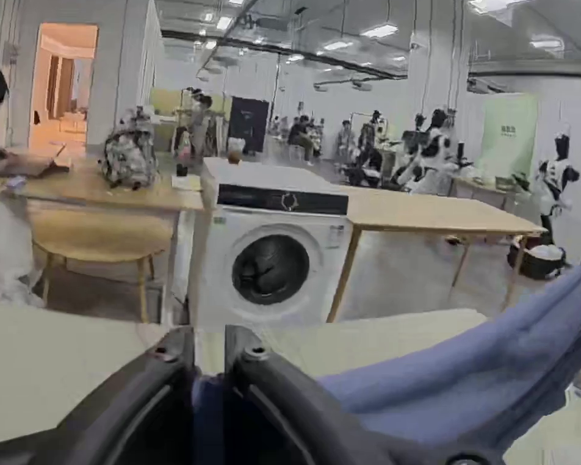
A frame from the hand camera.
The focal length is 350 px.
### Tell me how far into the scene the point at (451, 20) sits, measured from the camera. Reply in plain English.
5.77 m or so.

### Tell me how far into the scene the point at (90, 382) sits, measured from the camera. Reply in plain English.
0.58 m or so.

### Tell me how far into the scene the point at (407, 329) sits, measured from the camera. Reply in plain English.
1.07 m or so.

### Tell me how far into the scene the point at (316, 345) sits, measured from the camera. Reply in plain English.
0.92 m or so.

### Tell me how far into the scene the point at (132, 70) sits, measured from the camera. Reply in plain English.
5.05 m or so.

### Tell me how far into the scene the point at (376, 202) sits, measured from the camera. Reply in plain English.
1.99 m or so.

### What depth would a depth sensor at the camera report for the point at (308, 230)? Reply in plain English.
It's roughly 1.48 m from the lens.

